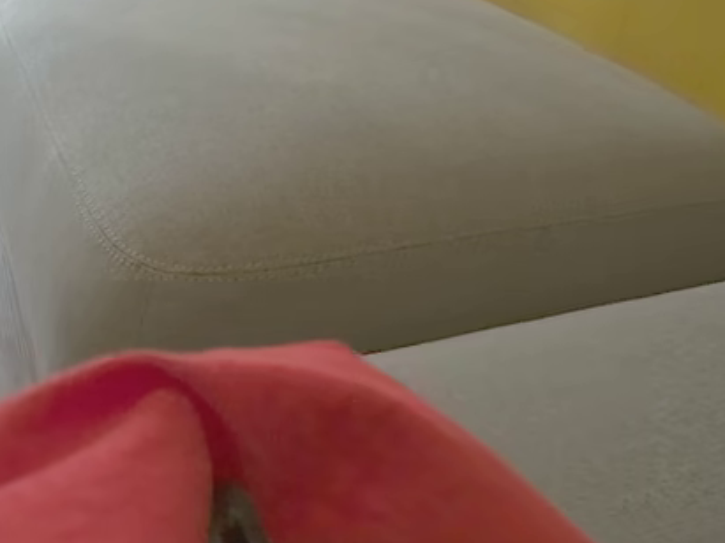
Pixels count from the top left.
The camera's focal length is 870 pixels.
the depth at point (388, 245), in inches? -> Roughly 22.7 inches.
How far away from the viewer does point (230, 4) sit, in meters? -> Around 0.928 meters.
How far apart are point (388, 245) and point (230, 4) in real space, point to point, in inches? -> approx 18.2 inches
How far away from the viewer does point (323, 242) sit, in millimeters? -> Point (323, 242) sits about 563 millimeters away.
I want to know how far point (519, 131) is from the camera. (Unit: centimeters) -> Point (519, 131) sits about 69.8 centimeters away.
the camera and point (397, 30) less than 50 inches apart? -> Yes
